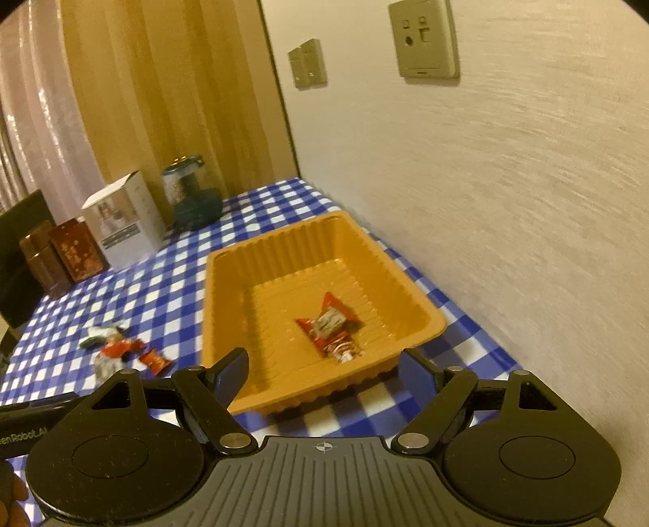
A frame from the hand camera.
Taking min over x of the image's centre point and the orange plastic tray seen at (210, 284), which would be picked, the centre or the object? the object
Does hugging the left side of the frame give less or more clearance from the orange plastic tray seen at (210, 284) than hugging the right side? less
